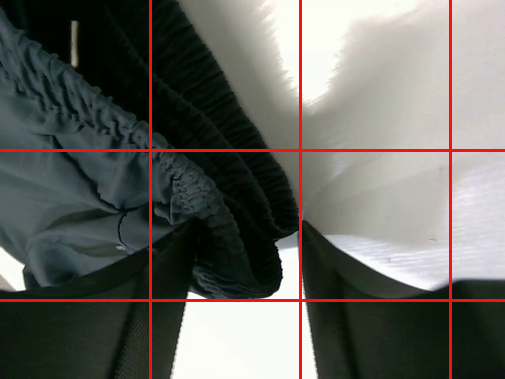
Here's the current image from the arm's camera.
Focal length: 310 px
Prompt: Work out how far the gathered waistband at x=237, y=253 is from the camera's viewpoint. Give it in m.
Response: Around 0.135 m

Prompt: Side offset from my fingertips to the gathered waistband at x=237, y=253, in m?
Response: 0.004 m to the left

